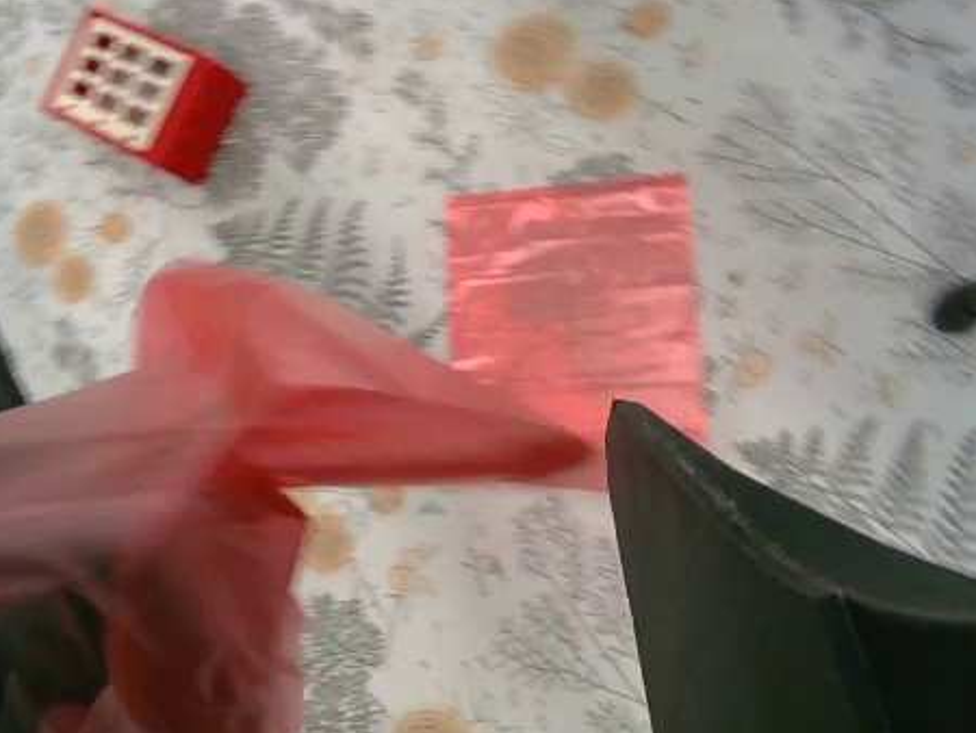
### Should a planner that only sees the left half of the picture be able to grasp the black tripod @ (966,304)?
No.

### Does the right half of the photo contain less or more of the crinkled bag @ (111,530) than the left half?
Less.

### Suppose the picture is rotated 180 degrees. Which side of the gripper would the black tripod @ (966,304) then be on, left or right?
Left.

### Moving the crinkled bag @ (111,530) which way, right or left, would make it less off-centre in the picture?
Right.

